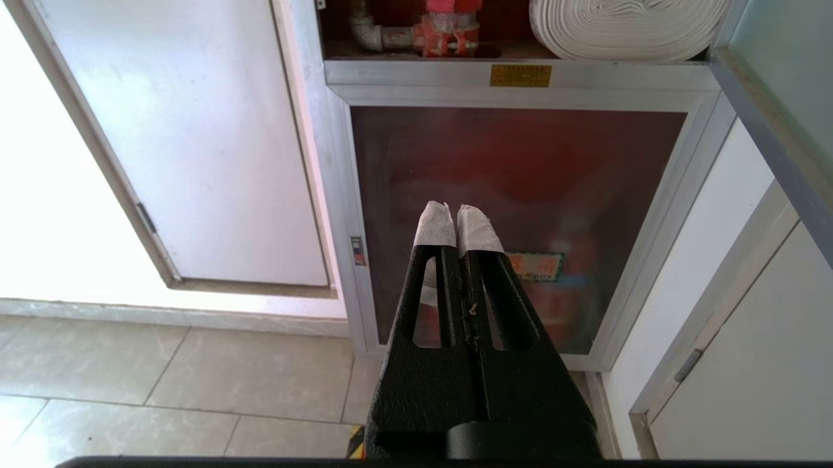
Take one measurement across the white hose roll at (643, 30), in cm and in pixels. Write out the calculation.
Actual size ≈ 26.4 cm
Edges: (533, 30), (716, 30)
Size in the image = 716 − 533 = 183 px
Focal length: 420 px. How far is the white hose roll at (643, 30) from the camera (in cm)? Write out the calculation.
Depth = focal length × actual size ÷ size in the image = 420 × 26.4 ÷ 183 = 60.6 cm
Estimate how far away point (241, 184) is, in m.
1.10
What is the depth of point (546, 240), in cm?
86.1
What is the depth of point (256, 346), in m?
1.39
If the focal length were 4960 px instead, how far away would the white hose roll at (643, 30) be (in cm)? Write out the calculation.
Depth = focal length × actual size ÷ size in the image = 4960 × 26.4 ÷ 183 = 715.5 cm
